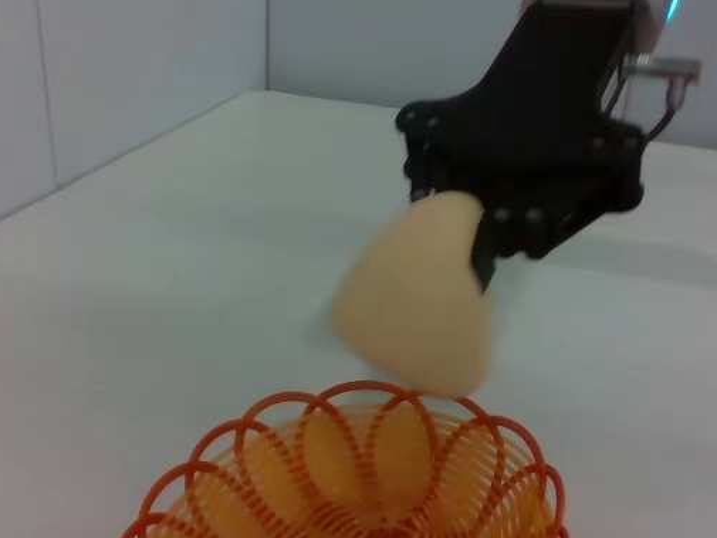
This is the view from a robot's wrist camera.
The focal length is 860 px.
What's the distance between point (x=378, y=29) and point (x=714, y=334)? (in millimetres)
516mm

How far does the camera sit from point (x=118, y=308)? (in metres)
0.504m

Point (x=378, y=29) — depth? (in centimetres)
91.4cm

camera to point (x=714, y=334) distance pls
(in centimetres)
53.4cm

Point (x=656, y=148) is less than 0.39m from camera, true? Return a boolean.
false

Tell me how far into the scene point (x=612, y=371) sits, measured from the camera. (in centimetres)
48.5cm

